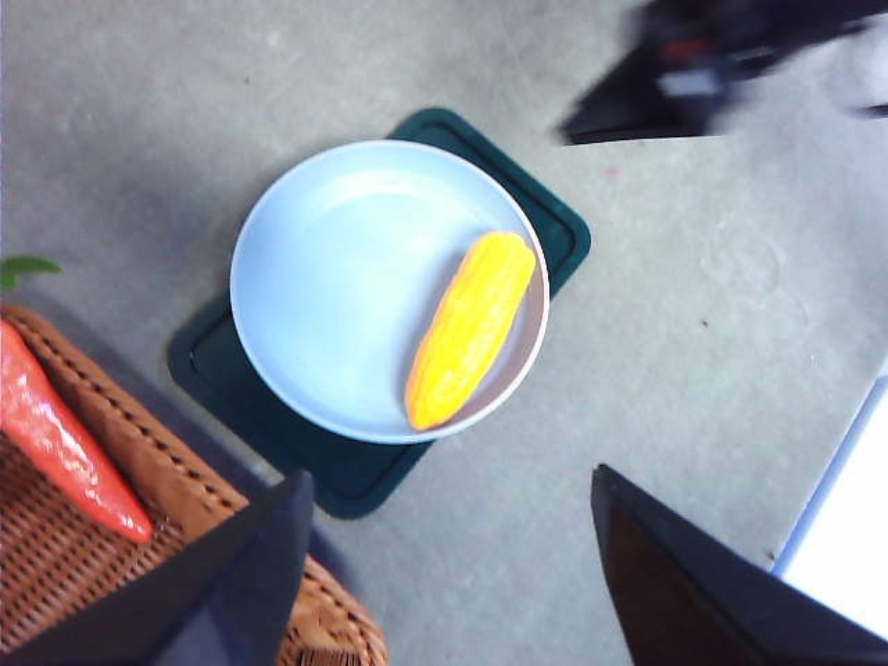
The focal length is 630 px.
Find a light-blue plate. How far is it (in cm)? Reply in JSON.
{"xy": [333, 278], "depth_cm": 42.8}
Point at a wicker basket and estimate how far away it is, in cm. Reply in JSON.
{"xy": [82, 583], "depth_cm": 34.9}
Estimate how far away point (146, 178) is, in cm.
42.9
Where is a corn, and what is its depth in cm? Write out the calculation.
Pixel: (472, 325)
Opposite edges: (421, 430), (513, 234)
Size in pixels = √((513 - 421)² + (430 - 234)²) = 217 px
Actual size ≈ 14.2 cm
Distance = focal length · actual size / size in pixels = 630 · 14.2 / 217 = 41.2 cm
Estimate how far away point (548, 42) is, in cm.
51.1
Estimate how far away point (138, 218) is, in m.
0.421
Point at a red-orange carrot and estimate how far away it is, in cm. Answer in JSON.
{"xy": [63, 444], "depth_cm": 32.8}
